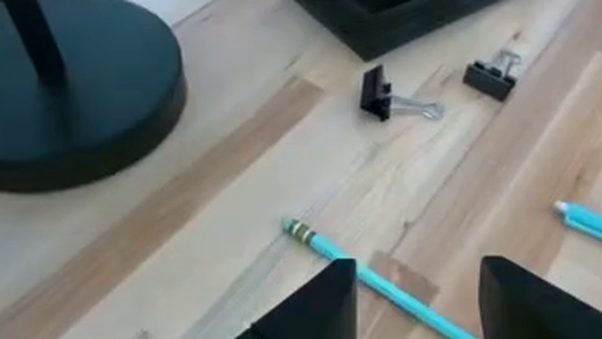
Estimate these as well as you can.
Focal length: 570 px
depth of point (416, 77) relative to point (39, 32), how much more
6.3 centimeters.
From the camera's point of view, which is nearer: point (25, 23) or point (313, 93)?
Point (25, 23).
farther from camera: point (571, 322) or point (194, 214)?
Point (194, 214).
